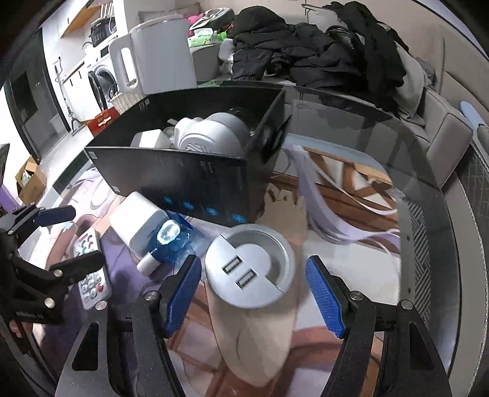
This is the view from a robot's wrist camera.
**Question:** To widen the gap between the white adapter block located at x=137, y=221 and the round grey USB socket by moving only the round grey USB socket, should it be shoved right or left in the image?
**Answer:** right

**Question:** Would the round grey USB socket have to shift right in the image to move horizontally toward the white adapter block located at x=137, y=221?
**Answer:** no

